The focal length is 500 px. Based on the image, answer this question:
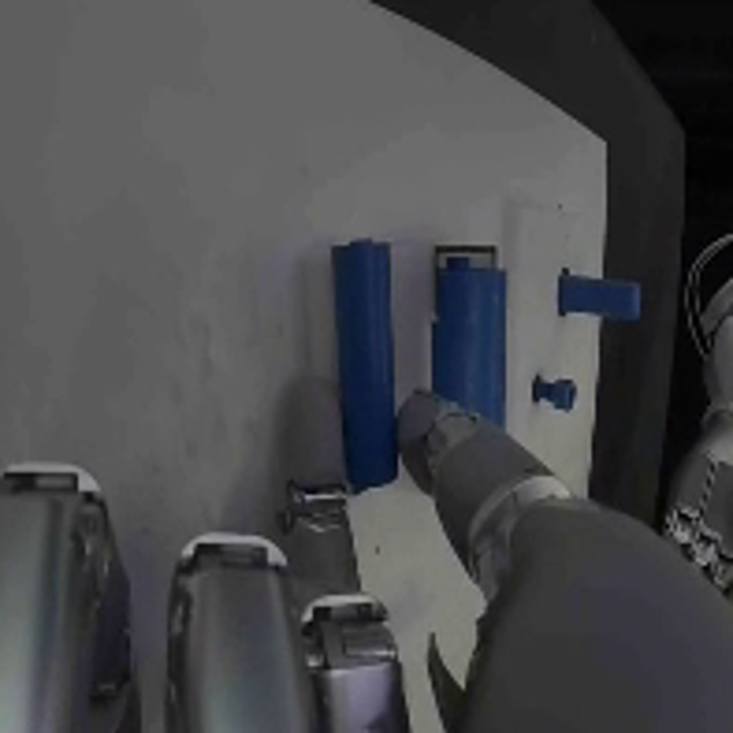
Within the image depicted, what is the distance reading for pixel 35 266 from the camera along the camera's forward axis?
8.8cm

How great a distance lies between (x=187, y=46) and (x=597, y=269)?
11.18 inches

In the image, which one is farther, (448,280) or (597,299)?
(597,299)

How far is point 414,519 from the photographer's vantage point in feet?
0.613

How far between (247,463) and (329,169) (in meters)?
0.070

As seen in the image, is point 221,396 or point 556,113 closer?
point 221,396

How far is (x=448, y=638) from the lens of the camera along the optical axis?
0.210 metres

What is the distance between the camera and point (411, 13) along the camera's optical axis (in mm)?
167

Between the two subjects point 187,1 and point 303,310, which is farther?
point 303,310

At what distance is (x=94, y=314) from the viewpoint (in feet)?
0.321

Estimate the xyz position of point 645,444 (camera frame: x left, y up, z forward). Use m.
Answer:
(-0.332, -0.062, 0.534)

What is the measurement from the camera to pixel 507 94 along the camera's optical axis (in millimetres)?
217

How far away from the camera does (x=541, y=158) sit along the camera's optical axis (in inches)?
9.60

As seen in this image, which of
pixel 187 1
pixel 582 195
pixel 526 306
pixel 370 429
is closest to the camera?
pixel 187 1

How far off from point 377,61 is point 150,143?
0.081 meters

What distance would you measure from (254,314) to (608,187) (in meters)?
0.305

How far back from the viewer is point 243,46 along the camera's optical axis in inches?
4.75

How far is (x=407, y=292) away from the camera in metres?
0.156

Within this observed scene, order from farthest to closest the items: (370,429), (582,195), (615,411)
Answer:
(615,411)
(582,195)
(370,429)

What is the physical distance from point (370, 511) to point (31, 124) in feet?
0.434

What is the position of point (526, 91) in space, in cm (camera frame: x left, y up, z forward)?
(-7.4, 11.2, 23.1)

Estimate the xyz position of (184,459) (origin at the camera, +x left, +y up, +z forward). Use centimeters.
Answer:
(4.4, -1.6, 11.5)

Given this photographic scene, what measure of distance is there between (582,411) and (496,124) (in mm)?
178
